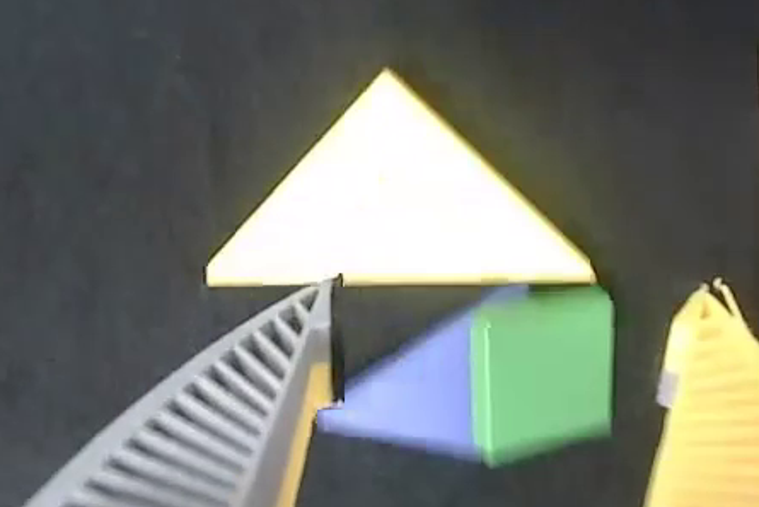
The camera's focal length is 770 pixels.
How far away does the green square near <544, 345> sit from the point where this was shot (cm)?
About 17.9 centimetres.
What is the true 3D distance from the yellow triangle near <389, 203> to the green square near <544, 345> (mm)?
About 48 millimetres.
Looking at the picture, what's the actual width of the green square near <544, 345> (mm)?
roughly 33 millimetres
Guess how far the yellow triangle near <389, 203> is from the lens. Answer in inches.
About 7.1 inches.
